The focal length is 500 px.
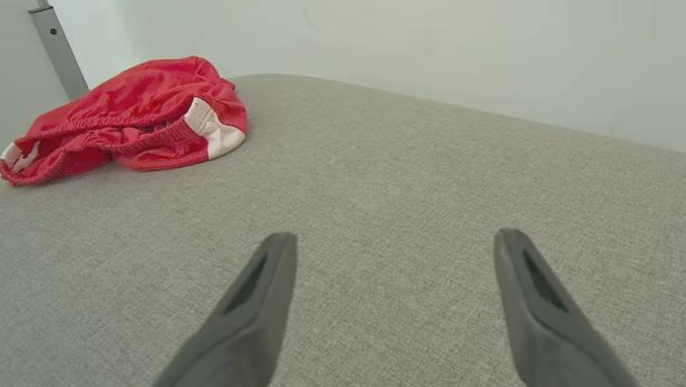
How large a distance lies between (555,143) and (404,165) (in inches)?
4.67

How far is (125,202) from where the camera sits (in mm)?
377

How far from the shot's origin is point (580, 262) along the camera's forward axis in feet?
0.79

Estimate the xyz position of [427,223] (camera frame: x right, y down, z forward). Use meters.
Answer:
(0.050, 0.017, 0.291)

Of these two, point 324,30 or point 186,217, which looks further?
point 324,30

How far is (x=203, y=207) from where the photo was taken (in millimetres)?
348

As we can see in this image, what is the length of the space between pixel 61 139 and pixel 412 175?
12.17 inches

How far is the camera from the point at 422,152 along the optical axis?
0.37 meters

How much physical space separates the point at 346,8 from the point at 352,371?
0.59 metres

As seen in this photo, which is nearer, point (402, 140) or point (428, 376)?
point (428, 376)

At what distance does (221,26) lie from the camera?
0.91 meters

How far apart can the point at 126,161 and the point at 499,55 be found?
0.42 m

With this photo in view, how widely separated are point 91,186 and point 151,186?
0.183 feet

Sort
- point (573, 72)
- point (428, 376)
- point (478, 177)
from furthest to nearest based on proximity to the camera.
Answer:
point (573, 72) → point (478, 177) → point (428, 376)

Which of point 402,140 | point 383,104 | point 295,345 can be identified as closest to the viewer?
point 295,345

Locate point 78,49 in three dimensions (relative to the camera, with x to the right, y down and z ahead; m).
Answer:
(-0.532, -0.291, 1.114)

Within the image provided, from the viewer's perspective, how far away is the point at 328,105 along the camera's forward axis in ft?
1.60

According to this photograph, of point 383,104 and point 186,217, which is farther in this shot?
point 383,104

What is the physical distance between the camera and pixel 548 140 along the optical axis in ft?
1.22

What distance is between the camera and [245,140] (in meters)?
0.43

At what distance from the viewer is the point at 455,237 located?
0.28 metres

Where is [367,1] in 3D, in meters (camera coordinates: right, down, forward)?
(0.035, -0.253, 0.681)

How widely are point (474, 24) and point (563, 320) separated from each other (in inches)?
22.43
